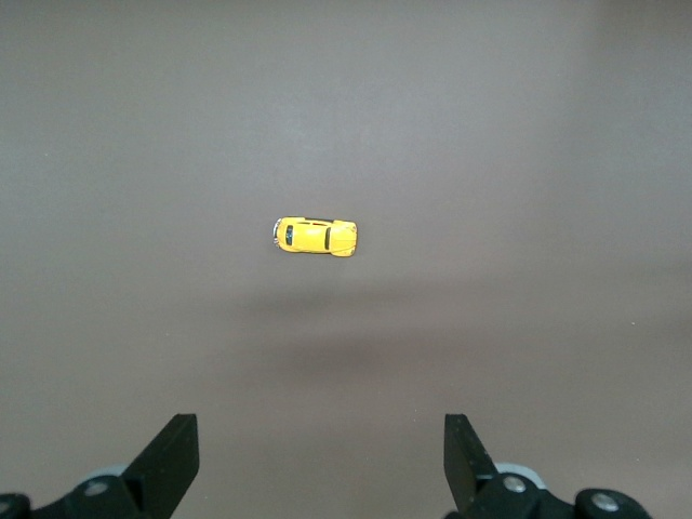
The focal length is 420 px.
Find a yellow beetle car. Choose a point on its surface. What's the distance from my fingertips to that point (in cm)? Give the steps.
Where the fingertips would meet: pixel (323, 422), depth ~ 16.4 cm
Yellow beetle car: pixel (296, 233), depth ~ 54.7 cm
Forward = object depth - fingertip depth = 54.7 - 16.4 = 38.3 cm
Right of the fingertips ~ -5.8 cm
Down from the fingertips ~ -10.3 cm
Distance = sqrt(forward**2 + right**2 + down**2) = sqrt(38.3**2 + (-5.8)**2 + (-10.3)**2) = 40.1 cm
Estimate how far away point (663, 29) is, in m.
0.544
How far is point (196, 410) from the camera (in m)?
0.612
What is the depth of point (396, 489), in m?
0.641
